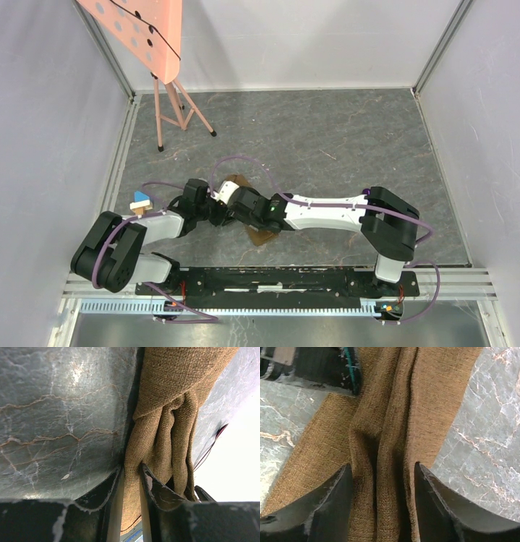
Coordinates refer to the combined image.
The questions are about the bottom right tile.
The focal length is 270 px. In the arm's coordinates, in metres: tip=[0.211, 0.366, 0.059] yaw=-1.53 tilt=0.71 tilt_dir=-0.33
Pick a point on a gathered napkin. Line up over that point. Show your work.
Gathered napkin: pixel (397, 384)
Going straight down, the gripper lands at: (371, 457)
Error right in the picture ≈ 0.018 m
Error up in the picture ≈ 0.046 m
Picture right, in the arm's axes = (cos(yaw), sin(yaw)) = (cos(-1.53), sin(-1.53)) = (0.041, -0.999)
Picture up, in the arm's axes = (-sin(yaw), cos(yaw)) = (0.999, 0.041)
Move = error right × picture right + error up × picture up = 0.018 × (0.041, -0.999) + 0.046 × (0.999, 0.041) = (0.047, -0.016) m
New position = tip + move = (0.211, 0.366) + (0.047, -0.016) = (0.258, 0.350) m
Distance to move = √(0.047² + (-0.016)²) = 0.050 m
Lined up already (within 0.02 m)? 0.050 ≥ 0.02, so no
